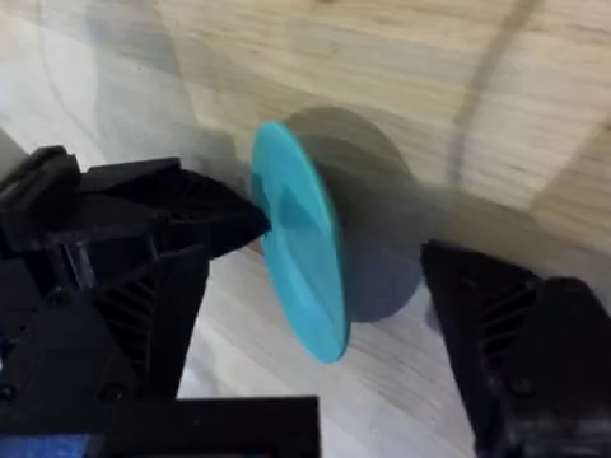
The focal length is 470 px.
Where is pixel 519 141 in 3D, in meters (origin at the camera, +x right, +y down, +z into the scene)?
(0.077, -0.031, 0.165)

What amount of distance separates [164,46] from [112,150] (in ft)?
0.38

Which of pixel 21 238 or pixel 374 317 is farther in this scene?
pixel 374 317

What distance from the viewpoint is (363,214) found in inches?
8.74

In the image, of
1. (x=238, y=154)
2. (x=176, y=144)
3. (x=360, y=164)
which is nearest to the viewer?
(x=360, y=164)

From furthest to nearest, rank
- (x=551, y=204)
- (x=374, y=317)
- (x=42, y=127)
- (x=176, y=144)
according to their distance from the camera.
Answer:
(x=42, y=127) > (x=176, y=144) > (x=374, y=317) > (x=551, y=204)

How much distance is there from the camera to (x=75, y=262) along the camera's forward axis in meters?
0.21

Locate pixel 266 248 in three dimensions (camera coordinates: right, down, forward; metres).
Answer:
(-0.022, 0.011, 0.269)

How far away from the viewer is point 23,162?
244 mm

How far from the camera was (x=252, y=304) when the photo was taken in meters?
0.31

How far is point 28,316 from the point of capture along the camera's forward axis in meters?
0.21

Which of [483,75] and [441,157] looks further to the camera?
[441,157]

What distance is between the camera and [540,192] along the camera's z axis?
0.545 ft

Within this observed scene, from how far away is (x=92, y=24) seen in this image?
0.32 metres

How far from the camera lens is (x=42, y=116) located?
42.4 cm

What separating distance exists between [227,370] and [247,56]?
0.24 metres

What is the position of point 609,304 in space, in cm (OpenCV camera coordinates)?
(10.8, 2.7, 16.4)

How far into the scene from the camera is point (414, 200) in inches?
7.94

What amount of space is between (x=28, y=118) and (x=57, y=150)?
0.23 meters

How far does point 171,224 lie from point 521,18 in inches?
6.43

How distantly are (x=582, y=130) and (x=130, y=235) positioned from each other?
0.597 feet

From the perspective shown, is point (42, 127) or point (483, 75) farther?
point (42, 127)

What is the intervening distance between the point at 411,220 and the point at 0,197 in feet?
0.59
